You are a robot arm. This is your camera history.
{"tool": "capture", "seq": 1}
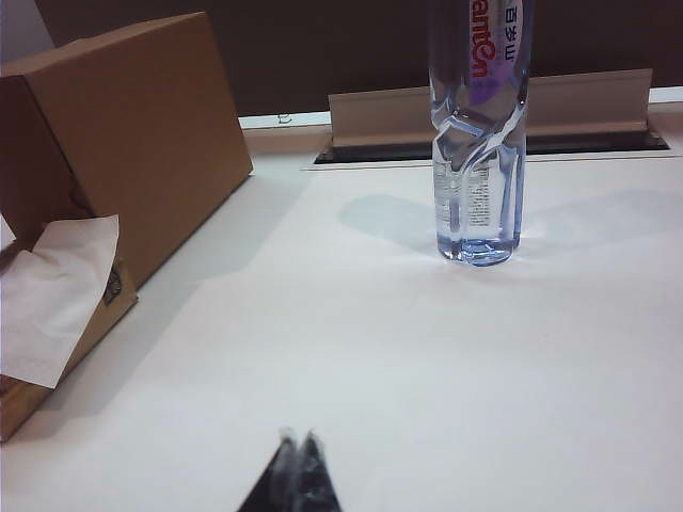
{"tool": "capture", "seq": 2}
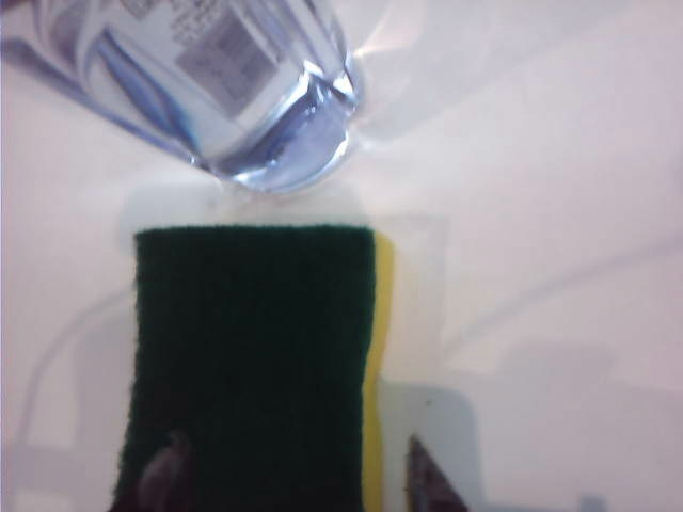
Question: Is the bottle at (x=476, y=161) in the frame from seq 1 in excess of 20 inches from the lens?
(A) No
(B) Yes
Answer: (A)

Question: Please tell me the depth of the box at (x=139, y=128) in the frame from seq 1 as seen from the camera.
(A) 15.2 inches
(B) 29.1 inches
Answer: (A)

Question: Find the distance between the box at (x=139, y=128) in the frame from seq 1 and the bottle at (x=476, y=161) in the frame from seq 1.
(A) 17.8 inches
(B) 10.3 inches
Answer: (B)

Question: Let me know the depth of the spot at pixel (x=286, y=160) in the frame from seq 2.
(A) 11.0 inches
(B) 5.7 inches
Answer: (B)

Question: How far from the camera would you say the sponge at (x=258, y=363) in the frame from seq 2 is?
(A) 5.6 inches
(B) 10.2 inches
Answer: (A)

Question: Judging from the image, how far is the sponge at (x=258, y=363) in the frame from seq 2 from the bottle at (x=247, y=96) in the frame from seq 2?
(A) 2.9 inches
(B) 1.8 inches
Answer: (A)

